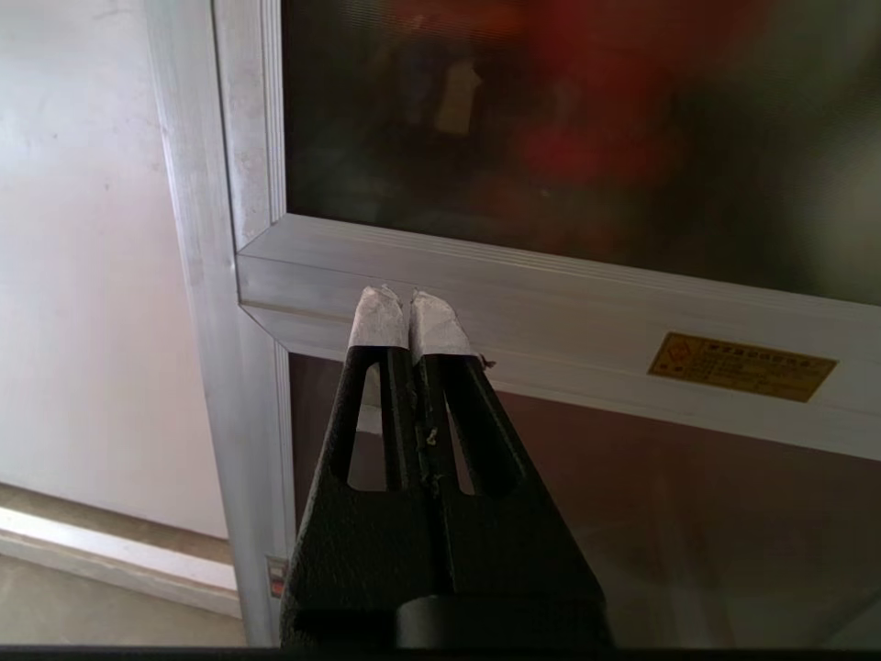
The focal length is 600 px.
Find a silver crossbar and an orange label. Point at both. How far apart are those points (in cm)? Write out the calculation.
Silver crossbar: at (590, 312), depth ≈ 33.1 cm
Orange label: at (742, 364), depth ≈ 32.6 cm
Offset across the image ≈ 8.8 cm
Depth offset = 33.1 - 32.6 = 0.5 cm
Distance = sqrt(offset across the image^2 + depth offset^2) = sqrt(8.8^2 + 0.5^2) = 8.8 cm
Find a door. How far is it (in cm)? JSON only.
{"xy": [590, 120], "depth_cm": 27.3}
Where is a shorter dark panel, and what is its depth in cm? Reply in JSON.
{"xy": [637, 524], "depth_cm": 43.2}
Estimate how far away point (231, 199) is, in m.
0.342
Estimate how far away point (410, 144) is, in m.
0.299
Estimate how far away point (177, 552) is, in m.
1.066
